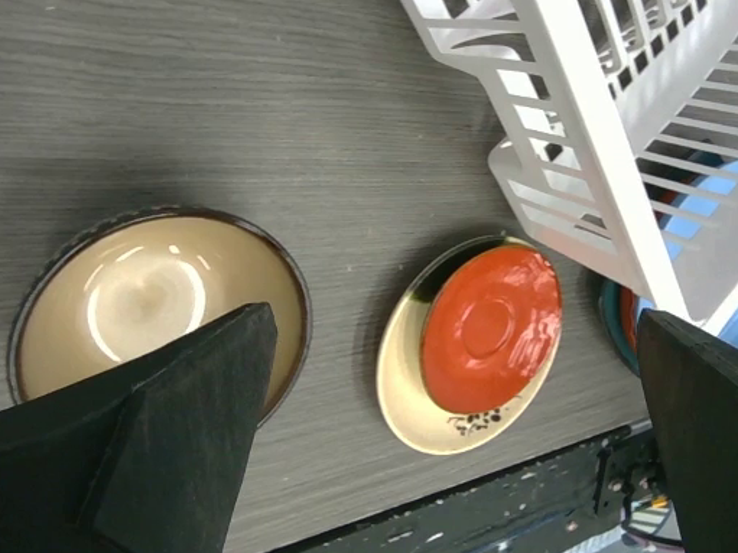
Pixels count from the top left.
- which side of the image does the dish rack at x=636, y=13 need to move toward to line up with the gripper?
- Left
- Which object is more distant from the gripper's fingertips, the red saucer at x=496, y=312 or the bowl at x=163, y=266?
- The red saucer
